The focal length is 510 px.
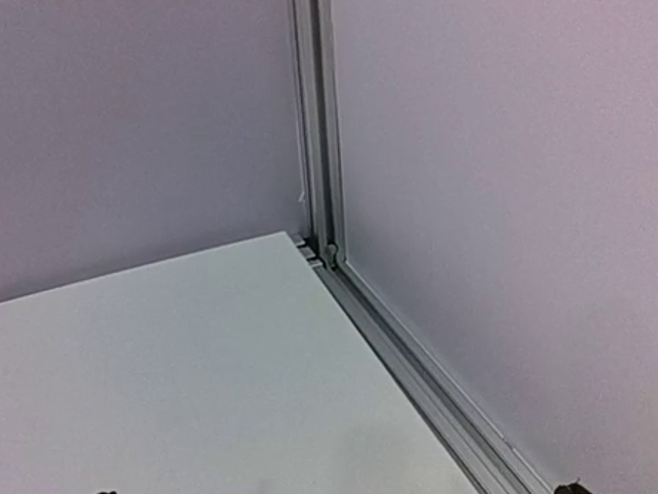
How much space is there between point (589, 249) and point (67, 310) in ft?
1.293

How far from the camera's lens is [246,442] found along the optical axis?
0.270 metres

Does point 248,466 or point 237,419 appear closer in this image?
point 248,466

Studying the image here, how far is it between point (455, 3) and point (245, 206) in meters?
0.301

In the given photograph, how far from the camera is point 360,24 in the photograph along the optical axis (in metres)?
0.379

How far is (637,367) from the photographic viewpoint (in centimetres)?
18.9

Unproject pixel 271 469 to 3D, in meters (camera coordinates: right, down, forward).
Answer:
(-0.031, 0.119, 0.253)

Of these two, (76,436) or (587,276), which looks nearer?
(587,276)

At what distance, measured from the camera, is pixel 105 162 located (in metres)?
0.425

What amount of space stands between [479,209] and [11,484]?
1.065ft

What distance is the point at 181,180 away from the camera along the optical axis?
461 millimetres

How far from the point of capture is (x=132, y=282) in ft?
1.415

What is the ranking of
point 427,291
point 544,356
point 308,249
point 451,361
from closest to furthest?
point 544,356 < point 451,361 < point 427,291 < point 308,249

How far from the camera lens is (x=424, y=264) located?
36.2 cm

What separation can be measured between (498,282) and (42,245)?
40.0 centimetres

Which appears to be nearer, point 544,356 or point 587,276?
point 587,276

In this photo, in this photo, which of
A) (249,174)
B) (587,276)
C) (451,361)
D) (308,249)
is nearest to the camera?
(587,276)

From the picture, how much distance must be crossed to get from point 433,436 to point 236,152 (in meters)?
0.319

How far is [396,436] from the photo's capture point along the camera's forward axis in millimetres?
269

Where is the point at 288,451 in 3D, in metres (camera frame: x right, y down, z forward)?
(-0.023, 0.113, 0.263)

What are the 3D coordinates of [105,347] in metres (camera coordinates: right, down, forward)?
(-0.167, 0.074, 0.350)

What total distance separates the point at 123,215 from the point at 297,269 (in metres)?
0.174

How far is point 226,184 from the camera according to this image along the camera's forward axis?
48.2 cm
